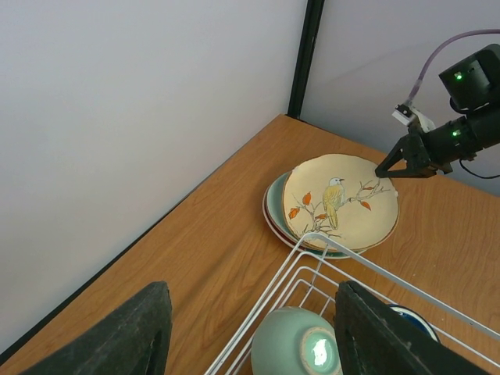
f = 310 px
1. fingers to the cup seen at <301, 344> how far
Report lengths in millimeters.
274 millimetres.
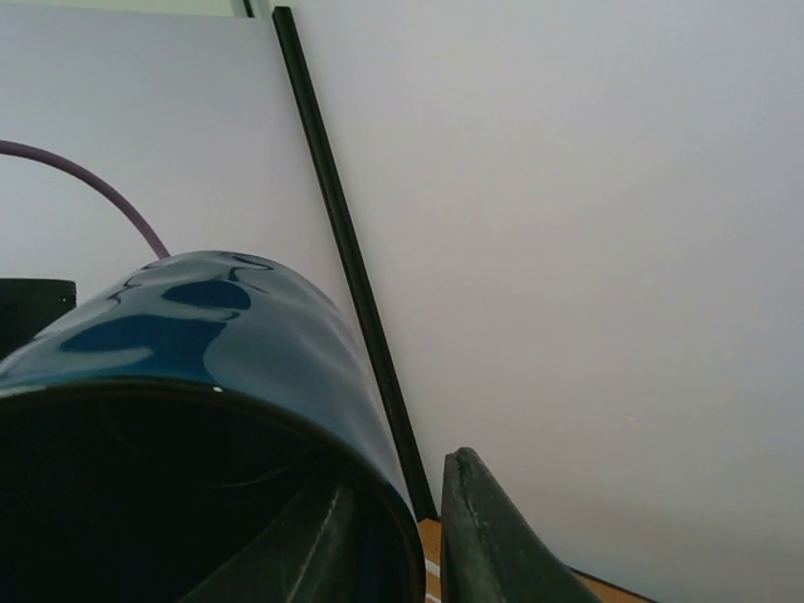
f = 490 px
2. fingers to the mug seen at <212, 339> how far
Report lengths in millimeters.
45 millimetres.
